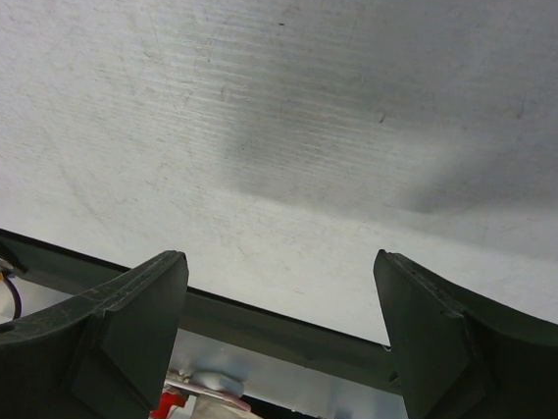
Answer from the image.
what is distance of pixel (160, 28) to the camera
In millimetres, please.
120 mm

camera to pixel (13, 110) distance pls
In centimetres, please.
18.3 cm

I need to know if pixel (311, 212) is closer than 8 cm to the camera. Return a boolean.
false

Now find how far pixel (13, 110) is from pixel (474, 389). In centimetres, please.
21.4 cm

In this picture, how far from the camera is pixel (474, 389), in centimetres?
7.3 cm

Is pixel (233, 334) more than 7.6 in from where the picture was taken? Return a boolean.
true

